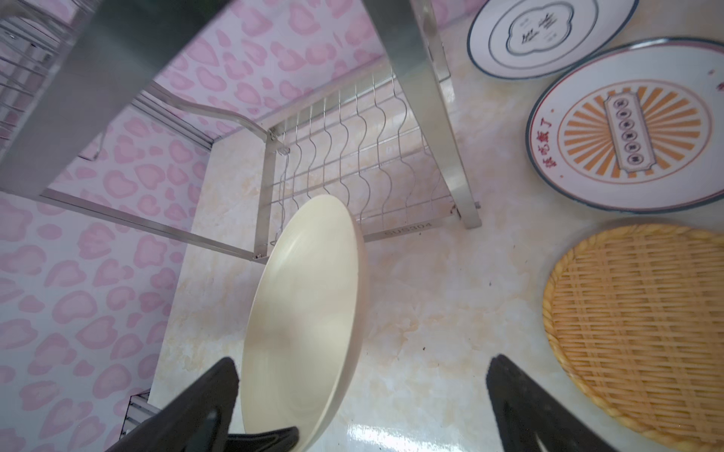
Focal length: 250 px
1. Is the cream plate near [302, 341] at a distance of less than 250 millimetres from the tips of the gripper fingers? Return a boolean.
True
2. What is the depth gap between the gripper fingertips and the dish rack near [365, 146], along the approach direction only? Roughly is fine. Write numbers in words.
Four hundred thirty-eight millimetres
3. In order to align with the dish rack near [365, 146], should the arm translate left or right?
Right
